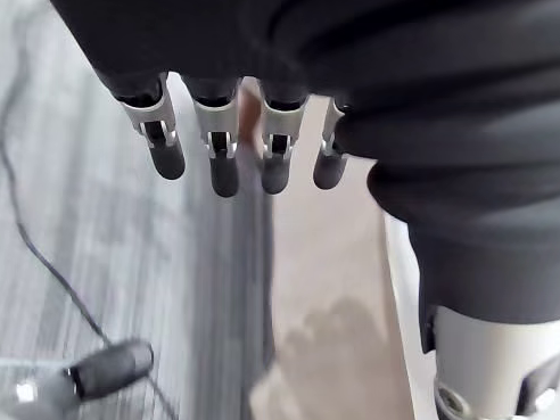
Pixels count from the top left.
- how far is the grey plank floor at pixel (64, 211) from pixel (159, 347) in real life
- About 29.2 centimeters.
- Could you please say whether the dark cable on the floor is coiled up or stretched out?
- The cable is stretched out in a loose curve.
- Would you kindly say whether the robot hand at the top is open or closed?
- It looks open.
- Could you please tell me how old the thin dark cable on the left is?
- I can't tell the cable's age from the photo.
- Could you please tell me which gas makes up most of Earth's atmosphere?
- Nitrogen.
